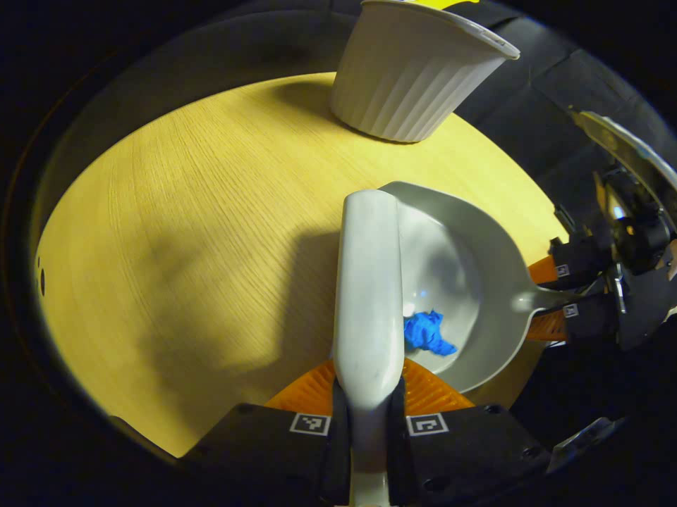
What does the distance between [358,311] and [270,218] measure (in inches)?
5.78

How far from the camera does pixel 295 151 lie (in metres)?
0.253

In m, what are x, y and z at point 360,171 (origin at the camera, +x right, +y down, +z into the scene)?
(0.024, -0.115, 0.260)

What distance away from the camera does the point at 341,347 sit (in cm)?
10.5

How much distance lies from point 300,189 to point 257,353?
0.189 m

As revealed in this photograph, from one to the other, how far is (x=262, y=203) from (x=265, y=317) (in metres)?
0.126

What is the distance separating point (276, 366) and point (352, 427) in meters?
0.105

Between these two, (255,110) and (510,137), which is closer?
(255,110)

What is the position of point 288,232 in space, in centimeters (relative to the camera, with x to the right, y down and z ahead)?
(-4.8, -2.3, 21.2)

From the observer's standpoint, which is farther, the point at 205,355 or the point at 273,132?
the point at 273,132

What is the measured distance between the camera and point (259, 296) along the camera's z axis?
0.186 meters

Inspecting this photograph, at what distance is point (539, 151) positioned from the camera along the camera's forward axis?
0.481 meters

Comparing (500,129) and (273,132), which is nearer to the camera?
(273,132)

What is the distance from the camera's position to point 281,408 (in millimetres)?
79

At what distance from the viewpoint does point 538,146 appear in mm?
468

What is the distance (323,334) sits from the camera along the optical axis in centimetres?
18.5

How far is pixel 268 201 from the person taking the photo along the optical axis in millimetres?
220

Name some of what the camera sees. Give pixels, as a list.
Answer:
- bin (411, 70)
